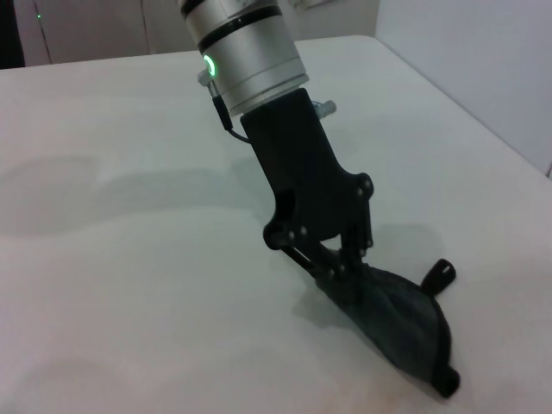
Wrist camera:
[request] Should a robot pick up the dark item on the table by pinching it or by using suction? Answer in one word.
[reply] Pinching
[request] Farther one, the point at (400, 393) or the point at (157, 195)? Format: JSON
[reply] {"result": "point at (157, 195)"}
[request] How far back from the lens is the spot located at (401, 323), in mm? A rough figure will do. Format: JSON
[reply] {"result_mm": 351}
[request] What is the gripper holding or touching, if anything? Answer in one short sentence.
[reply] The gripper is touching a dark, soft-looking item with a small loop or tab on its edge.
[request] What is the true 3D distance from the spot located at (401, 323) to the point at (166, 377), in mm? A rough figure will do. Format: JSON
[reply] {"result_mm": 160}
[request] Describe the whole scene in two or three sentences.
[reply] A silver robot arm with a black gripper reaches down to a pale, mostly bare table. At its fingertips is a dark, soft-looking item with a small tab on its edge. A green light glows on the arm, and light-coloured walls or panels are visible behind the table.
